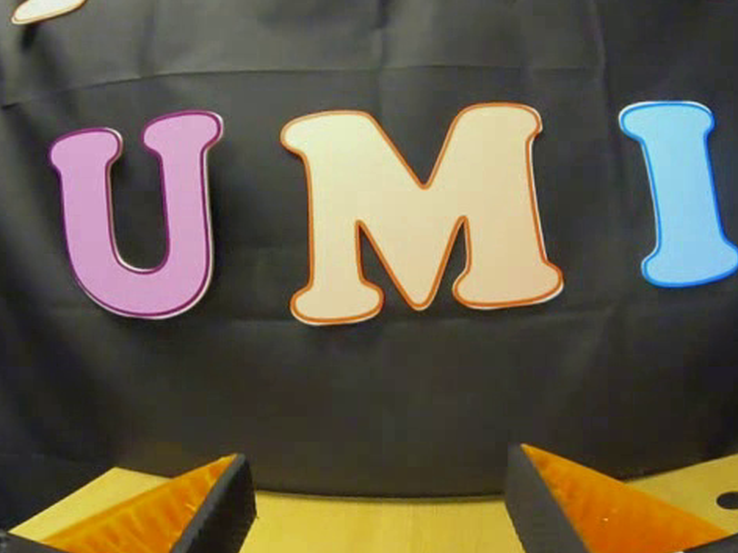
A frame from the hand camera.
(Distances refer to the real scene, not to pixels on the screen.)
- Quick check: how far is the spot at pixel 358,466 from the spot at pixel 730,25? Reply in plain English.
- roughly 38.5 inches
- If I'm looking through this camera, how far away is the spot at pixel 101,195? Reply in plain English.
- Approximately 24.9 inches.
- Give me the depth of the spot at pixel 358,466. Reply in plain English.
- The spot at pixel 358,466 sits about 25.0 inches away.
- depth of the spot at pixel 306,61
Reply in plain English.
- Estimated at 24.2 inches.
